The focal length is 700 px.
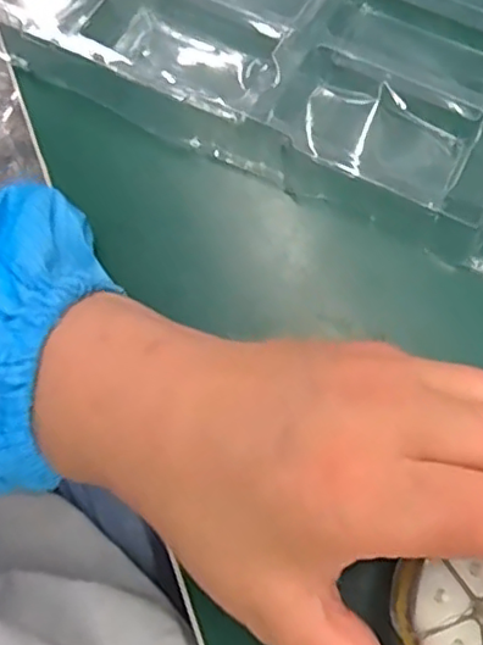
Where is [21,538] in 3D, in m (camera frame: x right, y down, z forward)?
(-0.105, 0.103, 0.378)

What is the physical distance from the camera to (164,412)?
223 millimetres

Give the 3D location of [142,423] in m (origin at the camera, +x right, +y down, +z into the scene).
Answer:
(-0.029, 0.029, 0.223)

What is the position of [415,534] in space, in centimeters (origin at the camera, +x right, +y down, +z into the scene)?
(4.5, 5.3, 17.9)

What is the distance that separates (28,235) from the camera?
0.878 feet

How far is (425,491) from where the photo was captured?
18.0cm

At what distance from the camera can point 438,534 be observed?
0.587ft

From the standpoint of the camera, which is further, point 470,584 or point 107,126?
point 107,126

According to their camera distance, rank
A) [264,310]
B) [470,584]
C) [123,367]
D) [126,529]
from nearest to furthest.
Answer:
[470,584]
[123,367]
[264,310]
[126,529]

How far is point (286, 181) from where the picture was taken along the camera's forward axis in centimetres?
30.9

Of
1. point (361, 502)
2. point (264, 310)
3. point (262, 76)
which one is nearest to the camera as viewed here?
point (361, 502)

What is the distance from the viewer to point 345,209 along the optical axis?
304 millimetres

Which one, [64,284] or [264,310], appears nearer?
[64,284]

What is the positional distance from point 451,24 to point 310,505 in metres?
0.26

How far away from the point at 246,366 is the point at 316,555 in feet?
0.21

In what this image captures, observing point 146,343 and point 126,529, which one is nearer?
point 146,343

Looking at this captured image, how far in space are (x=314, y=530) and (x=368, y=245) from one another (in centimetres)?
14.8

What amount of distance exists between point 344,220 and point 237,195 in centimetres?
4.9

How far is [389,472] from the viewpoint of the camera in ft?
0.60

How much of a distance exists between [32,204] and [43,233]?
0.053 ft

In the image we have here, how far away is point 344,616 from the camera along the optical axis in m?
0.20

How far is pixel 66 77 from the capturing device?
335 mm

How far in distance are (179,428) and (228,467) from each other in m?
0.03
